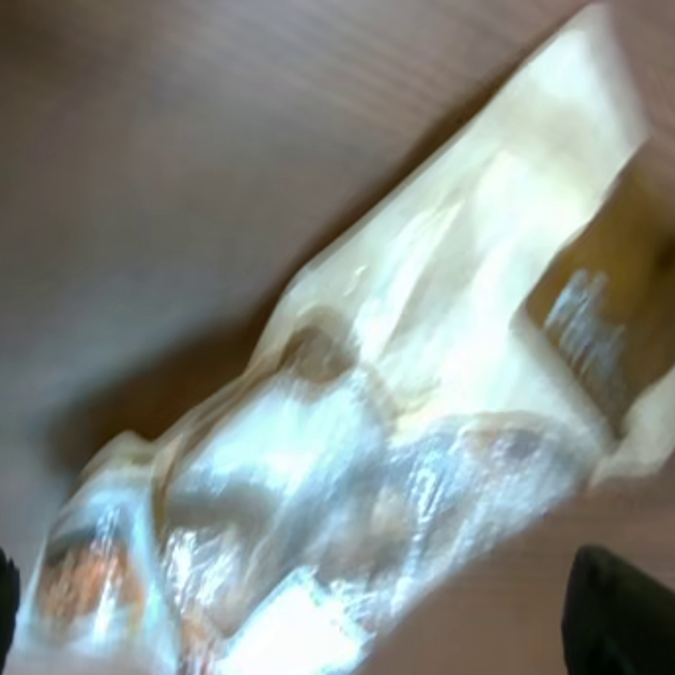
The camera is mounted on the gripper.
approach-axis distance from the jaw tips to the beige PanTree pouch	0.086 m
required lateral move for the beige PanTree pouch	Right
